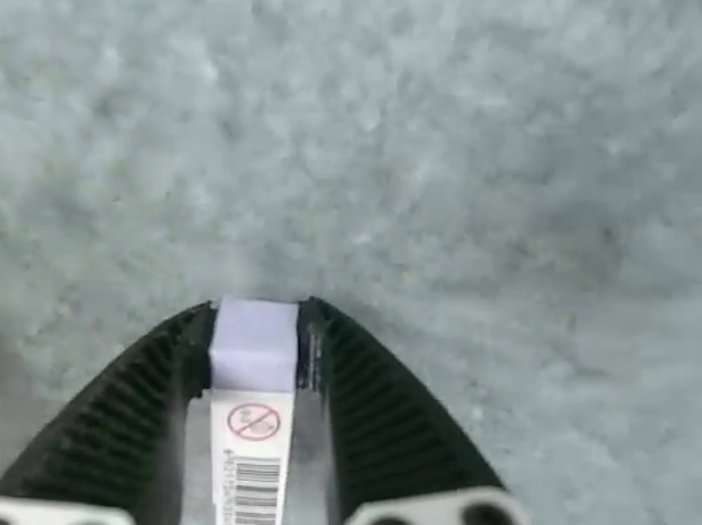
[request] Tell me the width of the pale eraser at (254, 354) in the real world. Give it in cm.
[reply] Approximately 1.7 centimetres.
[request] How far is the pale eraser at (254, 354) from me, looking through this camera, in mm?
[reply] Approximately 116 millimetres.
